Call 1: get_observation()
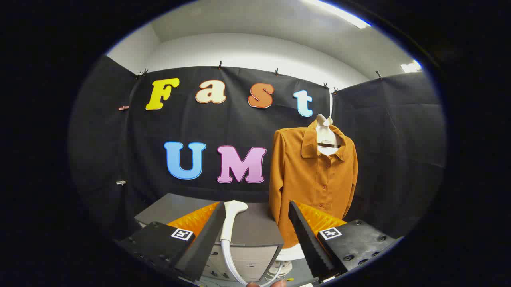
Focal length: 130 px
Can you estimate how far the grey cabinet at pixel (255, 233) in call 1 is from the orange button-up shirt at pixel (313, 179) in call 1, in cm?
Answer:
Close to 31.6 cm.
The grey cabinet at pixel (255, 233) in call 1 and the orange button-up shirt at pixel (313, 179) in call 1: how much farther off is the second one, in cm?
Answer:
I'd say 10.6 cm.
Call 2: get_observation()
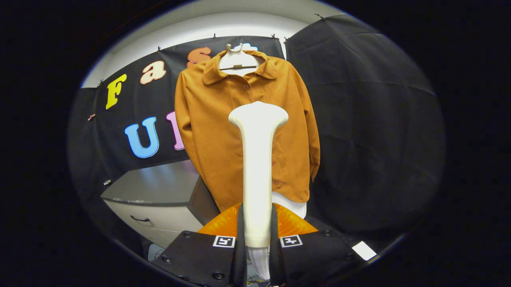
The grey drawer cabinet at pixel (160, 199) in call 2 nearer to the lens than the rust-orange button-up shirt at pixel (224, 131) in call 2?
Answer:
yep
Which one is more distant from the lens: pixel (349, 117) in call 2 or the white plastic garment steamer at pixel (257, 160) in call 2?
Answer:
Looks like pixel (349, 117) in call 2.
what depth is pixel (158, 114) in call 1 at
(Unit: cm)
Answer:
About 76.5 cm.
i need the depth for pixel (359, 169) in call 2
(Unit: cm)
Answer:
I'd say 58.7 cm.
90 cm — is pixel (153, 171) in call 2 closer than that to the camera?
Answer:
yep
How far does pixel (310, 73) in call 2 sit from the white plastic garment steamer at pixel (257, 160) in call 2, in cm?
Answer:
Approximately 99.6 cm.
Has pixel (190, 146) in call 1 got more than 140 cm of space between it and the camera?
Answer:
nope
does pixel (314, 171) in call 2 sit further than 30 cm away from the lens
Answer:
yep
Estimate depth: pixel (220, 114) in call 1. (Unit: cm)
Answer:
About 91.8 cm.
